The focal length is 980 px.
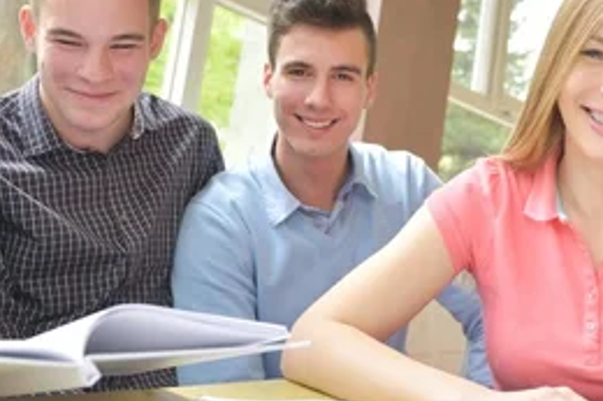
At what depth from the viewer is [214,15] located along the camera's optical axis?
2607mm

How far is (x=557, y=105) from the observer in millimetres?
1307

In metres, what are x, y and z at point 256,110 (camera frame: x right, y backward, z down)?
(-0.13, -2.85, -0.26)

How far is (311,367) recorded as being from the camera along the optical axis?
1.12 meters

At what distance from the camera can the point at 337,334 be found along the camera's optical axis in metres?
1.13

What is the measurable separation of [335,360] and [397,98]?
1.92m

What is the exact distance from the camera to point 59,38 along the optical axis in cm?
156

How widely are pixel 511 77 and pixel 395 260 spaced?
2.92 meters

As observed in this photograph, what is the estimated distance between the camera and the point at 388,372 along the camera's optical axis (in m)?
1.06

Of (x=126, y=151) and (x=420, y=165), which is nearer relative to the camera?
(x=126, y=151)

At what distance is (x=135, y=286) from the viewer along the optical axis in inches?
64.3

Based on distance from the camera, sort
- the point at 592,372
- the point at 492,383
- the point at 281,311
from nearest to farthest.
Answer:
the point at 592,372
the point at 492,383
the point at 281,311

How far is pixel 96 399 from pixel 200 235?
2.53 ft

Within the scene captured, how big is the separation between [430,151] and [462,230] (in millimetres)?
1828

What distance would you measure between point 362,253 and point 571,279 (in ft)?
2.09

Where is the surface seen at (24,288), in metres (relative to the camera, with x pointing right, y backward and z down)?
(-0.41, -1.55, 0.13)

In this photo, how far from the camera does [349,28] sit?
6.19 ft

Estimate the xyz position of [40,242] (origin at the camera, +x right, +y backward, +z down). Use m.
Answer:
(-0.39, -1.53, 0.06)

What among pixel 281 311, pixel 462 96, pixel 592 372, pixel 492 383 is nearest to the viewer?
pixel 592 372

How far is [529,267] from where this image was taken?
1.25m

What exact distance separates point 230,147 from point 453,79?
3.76ft

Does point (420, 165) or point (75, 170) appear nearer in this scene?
point (75, 170)

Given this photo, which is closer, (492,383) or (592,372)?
(592,372)
